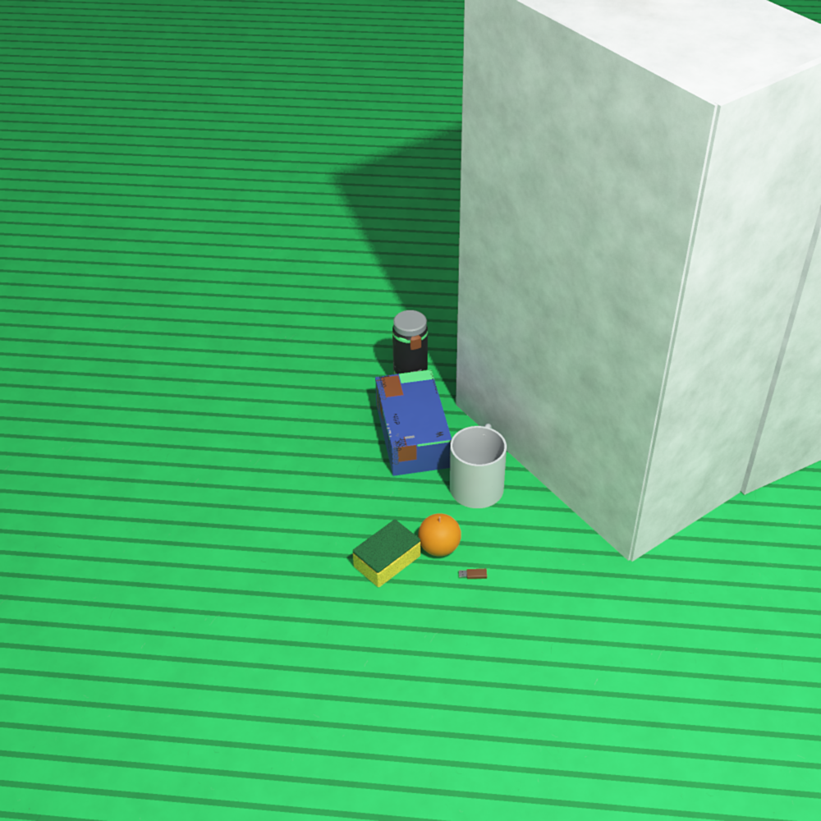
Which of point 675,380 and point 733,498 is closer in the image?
point 675,380

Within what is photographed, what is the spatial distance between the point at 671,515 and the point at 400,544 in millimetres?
413

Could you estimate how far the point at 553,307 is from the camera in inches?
63.02

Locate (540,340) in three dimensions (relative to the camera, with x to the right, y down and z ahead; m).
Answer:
(0.191, -0.103, 1.665)

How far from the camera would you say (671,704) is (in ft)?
5.055

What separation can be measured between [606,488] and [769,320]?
34.3 cm

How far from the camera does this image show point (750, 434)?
1716mm

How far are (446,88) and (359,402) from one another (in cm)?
114.6

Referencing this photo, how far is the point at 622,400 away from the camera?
1.557 meters

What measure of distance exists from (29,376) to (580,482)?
1010mm

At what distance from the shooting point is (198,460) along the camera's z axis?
6.185ft

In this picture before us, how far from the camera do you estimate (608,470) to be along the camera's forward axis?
1661 millimetres

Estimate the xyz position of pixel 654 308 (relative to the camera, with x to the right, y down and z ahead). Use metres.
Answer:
(0.306, -0.128, 1.418)

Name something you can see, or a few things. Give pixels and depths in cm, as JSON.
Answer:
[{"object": "box", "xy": [413, 423], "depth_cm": 184.7}, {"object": "sponge", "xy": [387, 552], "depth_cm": 168.6}]

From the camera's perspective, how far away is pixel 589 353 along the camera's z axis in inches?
62.01

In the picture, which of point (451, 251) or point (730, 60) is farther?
point (451, 251)

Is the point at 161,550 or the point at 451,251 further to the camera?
the point at 451,251

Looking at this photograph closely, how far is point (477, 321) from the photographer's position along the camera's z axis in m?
1.793
